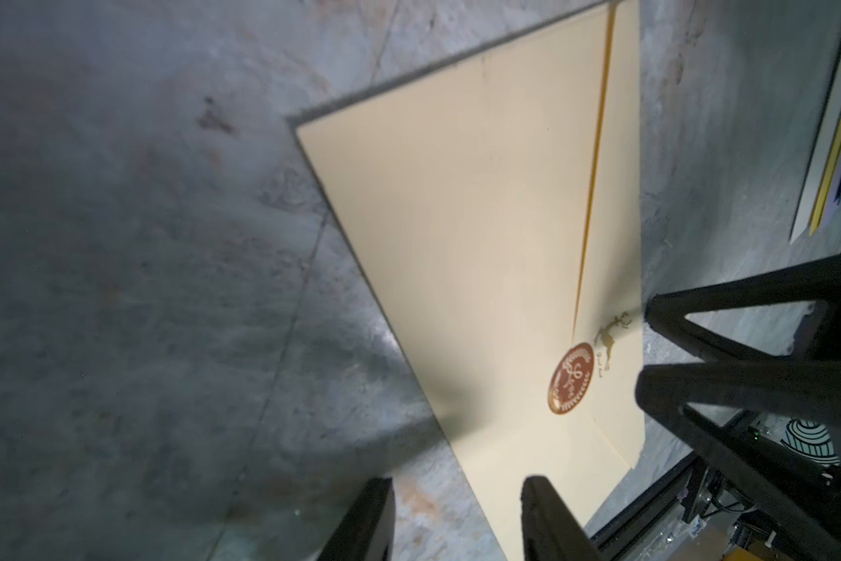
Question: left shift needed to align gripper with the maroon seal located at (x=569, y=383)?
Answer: No.

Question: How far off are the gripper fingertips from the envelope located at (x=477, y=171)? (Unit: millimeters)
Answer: 83

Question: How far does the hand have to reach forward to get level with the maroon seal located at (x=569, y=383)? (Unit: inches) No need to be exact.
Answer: 2

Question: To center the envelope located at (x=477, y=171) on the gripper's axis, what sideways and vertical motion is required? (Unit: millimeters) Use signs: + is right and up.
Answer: (6, 77)

